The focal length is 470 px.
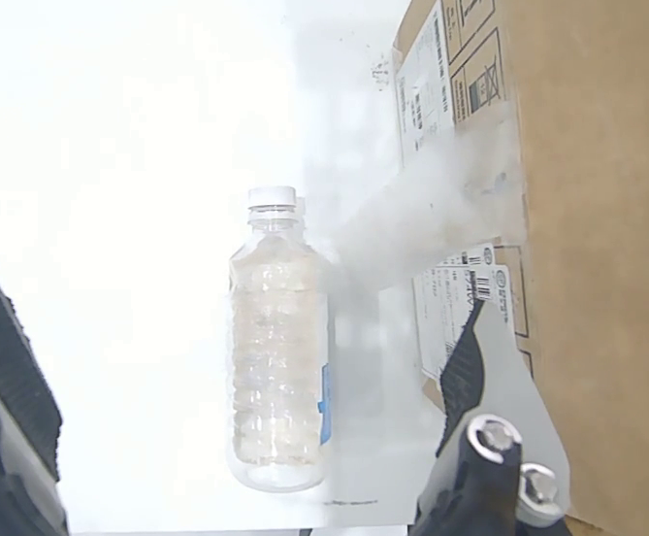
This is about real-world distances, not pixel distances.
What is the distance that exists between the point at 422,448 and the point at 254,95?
0.269 metres

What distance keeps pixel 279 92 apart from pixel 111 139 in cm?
12.2

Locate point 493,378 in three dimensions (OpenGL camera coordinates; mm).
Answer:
(37, -24, -108)

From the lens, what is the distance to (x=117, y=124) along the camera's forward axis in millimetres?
307

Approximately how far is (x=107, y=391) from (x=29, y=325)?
7.6cm

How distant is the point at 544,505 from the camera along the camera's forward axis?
88 mm

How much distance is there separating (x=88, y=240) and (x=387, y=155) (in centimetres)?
21.6

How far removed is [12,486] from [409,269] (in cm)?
26.9

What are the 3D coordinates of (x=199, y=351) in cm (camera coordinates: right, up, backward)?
(-8.7, -5.9, -31.7)

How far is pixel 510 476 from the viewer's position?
0.269 ft

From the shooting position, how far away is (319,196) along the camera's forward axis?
1.056 feet

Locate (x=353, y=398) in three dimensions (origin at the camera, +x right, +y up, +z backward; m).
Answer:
(0.020, -0.091, -0.328)

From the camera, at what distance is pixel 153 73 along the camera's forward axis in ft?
1.012

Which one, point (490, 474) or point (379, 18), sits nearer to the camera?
point (490, 474)

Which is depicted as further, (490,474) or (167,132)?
(167,132)

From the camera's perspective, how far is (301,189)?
1.052ft

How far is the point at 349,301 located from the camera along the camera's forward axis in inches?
12.84

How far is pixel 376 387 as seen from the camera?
33.0 centimetres

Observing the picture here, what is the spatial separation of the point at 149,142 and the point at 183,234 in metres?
0.069

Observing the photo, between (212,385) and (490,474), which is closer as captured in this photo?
(490,474)

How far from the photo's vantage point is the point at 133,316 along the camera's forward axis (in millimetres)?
312
